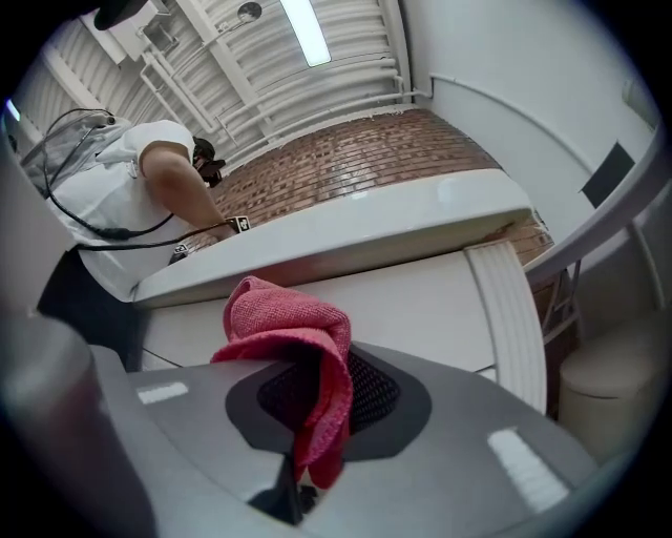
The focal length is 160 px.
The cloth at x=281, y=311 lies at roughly 8.3 centimeters from the camera.
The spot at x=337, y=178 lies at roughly 88.0 centimeters from the camera.
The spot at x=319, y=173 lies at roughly 95.1 centimeters from the camera.
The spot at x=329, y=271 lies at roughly 13.0 centimeters from the camera.
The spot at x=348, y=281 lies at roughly 13.2 centimeters from the camera.
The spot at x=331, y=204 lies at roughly 12.2 centimeters from the camera.
